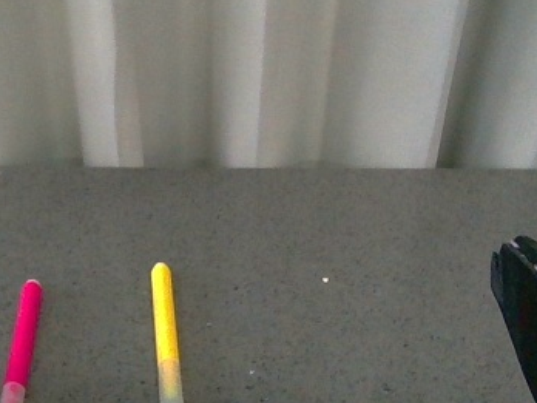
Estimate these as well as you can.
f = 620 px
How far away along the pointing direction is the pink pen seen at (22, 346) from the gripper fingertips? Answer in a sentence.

Counting only the direction the gripper points, the pink pen seen at (22, 346) is ahead of the jaw tips by 0.218 metres.

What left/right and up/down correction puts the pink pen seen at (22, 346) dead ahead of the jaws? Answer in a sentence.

To aim the arm at the pink pen seen at (22, 346), jog it 0.123 metres to the left and 0.291 metres down.

